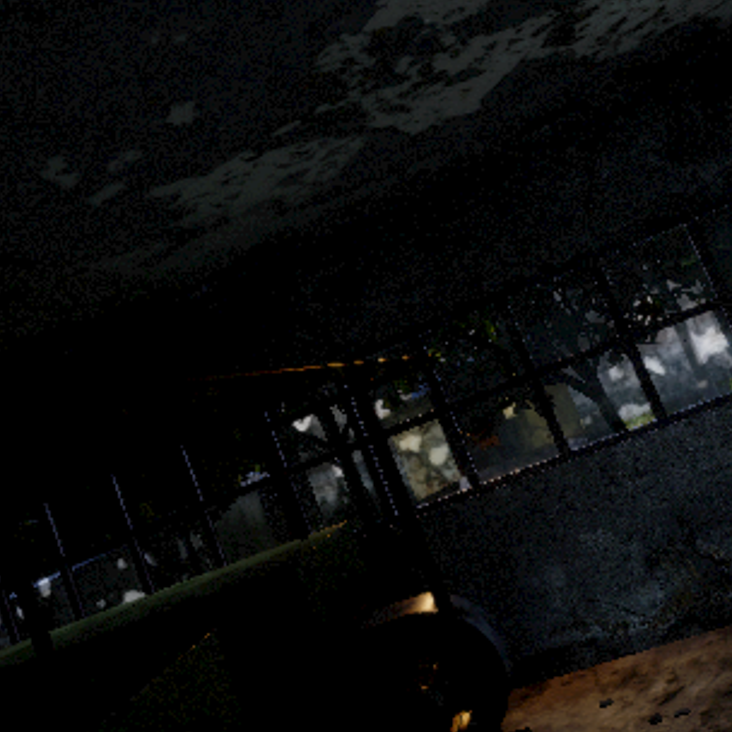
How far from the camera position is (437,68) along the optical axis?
710 centimetres

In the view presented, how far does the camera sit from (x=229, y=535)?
2814 centimetres

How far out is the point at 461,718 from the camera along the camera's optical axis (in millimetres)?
8477

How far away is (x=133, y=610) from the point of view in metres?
9.83

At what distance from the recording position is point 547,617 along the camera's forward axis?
415 inches

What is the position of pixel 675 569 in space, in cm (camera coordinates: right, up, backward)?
(400, -260, -1011)

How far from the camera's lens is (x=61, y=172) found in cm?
622

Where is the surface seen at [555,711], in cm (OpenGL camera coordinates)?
(230, -417, -959)

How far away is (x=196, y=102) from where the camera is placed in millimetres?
5948

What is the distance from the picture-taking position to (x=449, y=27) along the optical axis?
6.37 meters

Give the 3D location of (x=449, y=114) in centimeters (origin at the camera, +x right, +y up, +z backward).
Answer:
(92, 281, -843)

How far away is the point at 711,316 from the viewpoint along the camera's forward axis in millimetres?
30874
